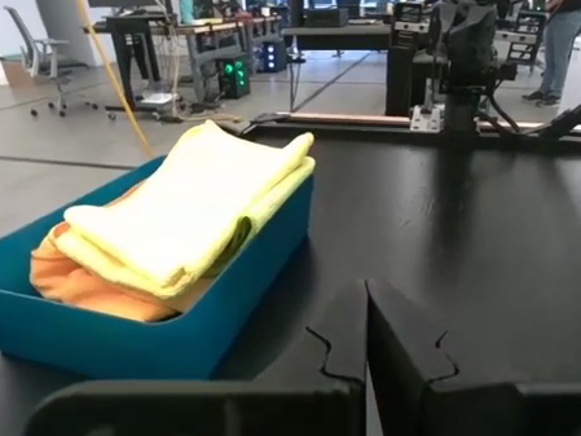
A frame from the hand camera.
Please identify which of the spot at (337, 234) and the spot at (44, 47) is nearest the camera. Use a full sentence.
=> Between the spot at (44, 47) and the spot at (337, 234), the nearer to the camera turns out to be the spot at (337, 234).
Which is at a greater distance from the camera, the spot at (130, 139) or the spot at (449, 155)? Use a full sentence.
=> In this photo, of the spot at (130, 139) and the spot at (449, 155), the more distant one is the spot at (130, 139).
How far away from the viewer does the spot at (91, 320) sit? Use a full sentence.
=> Relative to the camera, the spot at (91, 320) sits at a depth of 24.9 cm.
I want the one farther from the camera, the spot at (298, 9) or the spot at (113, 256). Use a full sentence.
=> From the camera's viewpoint, the farther of the spot at (298, 9) and the spot at (113, 256) is the spot at (298, 9).
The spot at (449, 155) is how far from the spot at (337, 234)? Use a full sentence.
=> The direct distance between the spot at (337, 234) and the spot at (449, 155) works out to 30.0 cm.
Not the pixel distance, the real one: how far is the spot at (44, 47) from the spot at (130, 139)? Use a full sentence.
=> The estimated distance from the spot at (130, 139) to the spot at (44, 47) is 227.7 cm.
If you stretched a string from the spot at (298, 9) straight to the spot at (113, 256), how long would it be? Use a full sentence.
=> The spot at (298, 9) and the spot at (113, 256) sit about 135.1 cm from each other.
